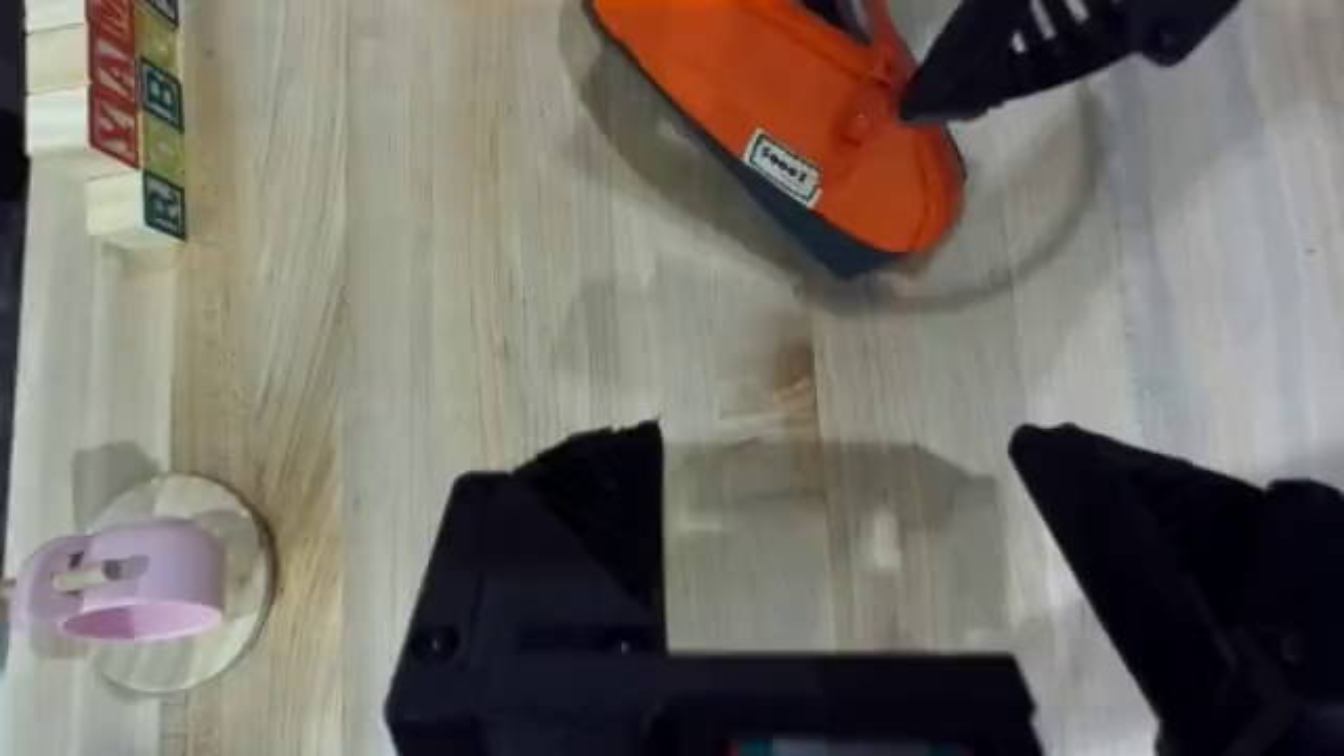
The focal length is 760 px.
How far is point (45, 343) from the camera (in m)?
0.396
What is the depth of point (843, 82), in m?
0.275
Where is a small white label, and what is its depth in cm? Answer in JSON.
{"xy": [771, 158], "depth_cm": 32.3}
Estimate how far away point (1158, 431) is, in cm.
33.4
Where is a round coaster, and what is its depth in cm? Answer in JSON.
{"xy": [152, 668], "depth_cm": 35.9}
